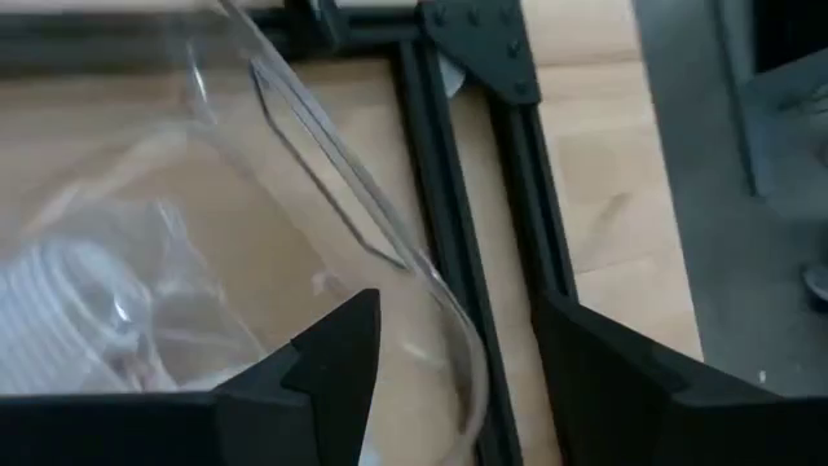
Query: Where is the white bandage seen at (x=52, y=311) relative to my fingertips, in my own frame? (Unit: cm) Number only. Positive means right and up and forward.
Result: (-16.3, -3.4, +5.3)
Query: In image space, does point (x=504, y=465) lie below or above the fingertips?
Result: below
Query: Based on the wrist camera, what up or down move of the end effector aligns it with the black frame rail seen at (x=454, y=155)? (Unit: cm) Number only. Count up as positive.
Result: +1.7
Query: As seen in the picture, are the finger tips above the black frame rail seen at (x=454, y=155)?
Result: no
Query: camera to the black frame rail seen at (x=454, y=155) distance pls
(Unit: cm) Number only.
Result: 22.0
